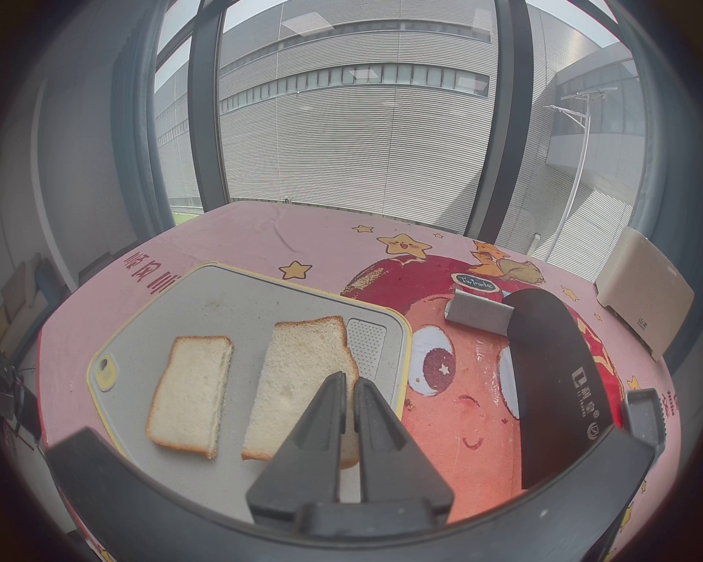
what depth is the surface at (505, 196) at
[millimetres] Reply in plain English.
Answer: The surface at (505, 196) appears at a camera distance of 448 millimetres.
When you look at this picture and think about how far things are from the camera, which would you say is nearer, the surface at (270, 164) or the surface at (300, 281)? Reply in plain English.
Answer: Between the surface at (270, 164) and the surface at (300, 281), the one that comes first in depth is the surface at (300, 281).
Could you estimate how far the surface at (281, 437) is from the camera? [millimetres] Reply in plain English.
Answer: The distance from the camera to the surface at (281, 437) is 69 millimetres.
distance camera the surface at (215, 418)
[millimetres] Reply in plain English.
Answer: The camera sees the surface at (215, 418) at a depth of 78 millimetres.
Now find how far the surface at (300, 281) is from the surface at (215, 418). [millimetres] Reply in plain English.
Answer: As the crow flies, the surface at (215, 418) to the surface at (300, 281) is 142 millimetres.
